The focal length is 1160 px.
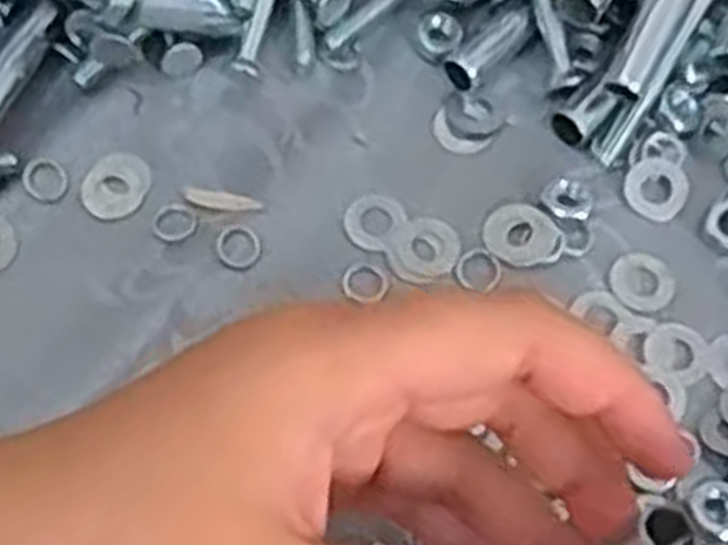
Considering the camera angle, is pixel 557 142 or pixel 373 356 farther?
pixel 557 142

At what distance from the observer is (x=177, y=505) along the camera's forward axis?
188 millimetres

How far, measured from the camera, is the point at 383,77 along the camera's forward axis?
0.324 m

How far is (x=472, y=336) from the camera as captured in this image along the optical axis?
0.642 ft

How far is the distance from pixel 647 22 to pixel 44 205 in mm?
163

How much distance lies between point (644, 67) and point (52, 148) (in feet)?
0.510

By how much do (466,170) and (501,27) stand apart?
0.136 feet

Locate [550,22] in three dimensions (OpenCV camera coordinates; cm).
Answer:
(5.0, -6.7, 32.1)

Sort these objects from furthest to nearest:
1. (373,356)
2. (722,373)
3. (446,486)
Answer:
1. (722,373)
2. (446,486)
3. (373,356)

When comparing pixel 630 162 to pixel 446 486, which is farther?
pixel 630 162

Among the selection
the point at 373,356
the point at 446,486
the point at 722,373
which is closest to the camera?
the point at 373,356

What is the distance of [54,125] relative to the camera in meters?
0.310

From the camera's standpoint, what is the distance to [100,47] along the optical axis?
0.996 feet

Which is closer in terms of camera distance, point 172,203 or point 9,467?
point 9,467

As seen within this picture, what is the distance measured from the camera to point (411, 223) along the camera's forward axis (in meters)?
0.306

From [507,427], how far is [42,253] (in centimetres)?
13.7

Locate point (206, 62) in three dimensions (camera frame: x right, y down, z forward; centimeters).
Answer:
(-4.4, -5.8, 32.2)

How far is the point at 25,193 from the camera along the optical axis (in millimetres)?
298

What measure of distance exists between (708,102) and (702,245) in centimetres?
3.9

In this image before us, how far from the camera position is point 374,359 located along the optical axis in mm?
188

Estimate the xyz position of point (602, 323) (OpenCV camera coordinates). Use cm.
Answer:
(6.0, 1.3, 29.9)

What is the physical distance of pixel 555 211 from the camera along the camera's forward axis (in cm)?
30.7
